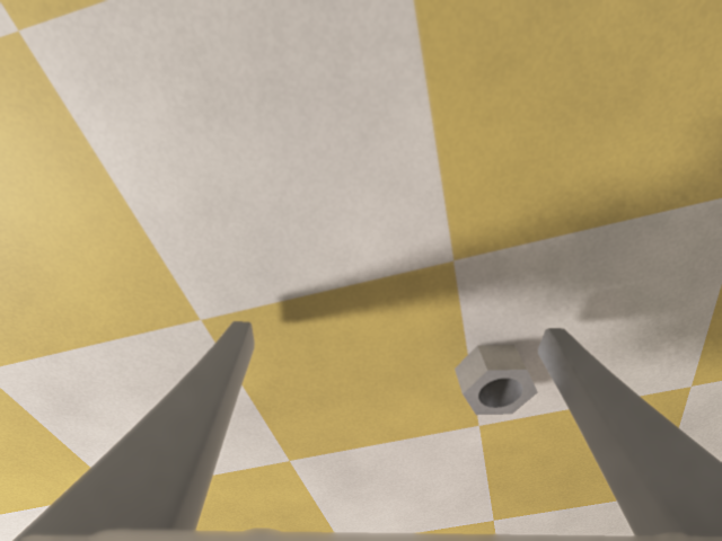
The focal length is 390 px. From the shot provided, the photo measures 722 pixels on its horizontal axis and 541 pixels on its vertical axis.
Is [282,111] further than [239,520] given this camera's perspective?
No

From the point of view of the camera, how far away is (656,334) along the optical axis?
0.318ft

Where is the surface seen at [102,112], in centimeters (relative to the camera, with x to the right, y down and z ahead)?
(-4.4, -2.7, 6.6)

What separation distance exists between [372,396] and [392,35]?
0.276 feet

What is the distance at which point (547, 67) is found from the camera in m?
0.06

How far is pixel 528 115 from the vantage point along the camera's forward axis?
0.07 m

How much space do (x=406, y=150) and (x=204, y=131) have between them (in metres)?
0.04

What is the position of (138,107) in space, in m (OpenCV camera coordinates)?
(-0.037, -0.027, 0.065)

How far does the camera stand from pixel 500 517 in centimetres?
14.5

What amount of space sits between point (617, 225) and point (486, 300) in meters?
0.03

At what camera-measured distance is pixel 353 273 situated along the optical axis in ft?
0.28

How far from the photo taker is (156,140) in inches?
2.69

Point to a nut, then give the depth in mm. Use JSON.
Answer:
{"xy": [498, 391], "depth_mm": 101}

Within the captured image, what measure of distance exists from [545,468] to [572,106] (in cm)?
11.4

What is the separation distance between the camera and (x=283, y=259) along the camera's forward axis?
8.2cm

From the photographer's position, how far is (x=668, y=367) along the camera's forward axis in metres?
0.10

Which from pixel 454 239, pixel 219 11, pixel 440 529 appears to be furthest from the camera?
pixel 440 529

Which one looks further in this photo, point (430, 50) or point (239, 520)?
point (239, 520)
